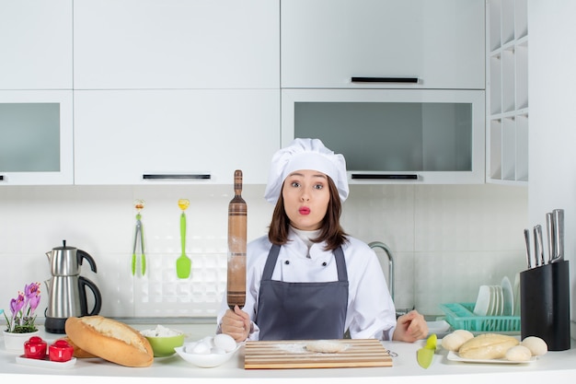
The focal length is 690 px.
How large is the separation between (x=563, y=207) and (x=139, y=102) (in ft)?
4.76

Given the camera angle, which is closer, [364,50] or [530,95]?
[530,95]

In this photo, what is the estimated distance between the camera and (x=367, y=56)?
8.05ft

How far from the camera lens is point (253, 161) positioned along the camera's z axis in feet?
7.99

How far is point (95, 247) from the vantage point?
9.16 feet

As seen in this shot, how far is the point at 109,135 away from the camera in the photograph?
2434 mm

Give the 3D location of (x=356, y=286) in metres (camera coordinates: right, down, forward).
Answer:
(0.20, 0.28, 2.03)

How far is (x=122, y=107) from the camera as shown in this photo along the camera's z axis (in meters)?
2.43

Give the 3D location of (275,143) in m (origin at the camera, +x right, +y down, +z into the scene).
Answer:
(-0.04, -0.17, 2.44)

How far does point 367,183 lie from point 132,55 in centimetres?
94

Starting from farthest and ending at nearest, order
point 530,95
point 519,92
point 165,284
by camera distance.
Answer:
point 165,284
point 519,92
point 530,95

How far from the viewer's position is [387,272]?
284 cm

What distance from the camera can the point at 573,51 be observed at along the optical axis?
1654 mm

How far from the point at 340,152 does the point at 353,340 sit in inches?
45.6

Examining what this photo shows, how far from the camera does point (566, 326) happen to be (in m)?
1.51

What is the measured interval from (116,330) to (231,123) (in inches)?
49.0

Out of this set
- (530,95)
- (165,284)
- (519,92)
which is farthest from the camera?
(165,284)

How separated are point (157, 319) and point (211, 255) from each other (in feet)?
1.08

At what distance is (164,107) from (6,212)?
884 millimetres

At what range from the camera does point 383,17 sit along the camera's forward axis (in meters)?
2.47

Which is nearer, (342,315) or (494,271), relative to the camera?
(342,315)

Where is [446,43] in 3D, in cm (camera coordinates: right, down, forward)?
(57, -53, 248)

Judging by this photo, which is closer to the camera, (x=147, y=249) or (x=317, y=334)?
(x=317, y=334)
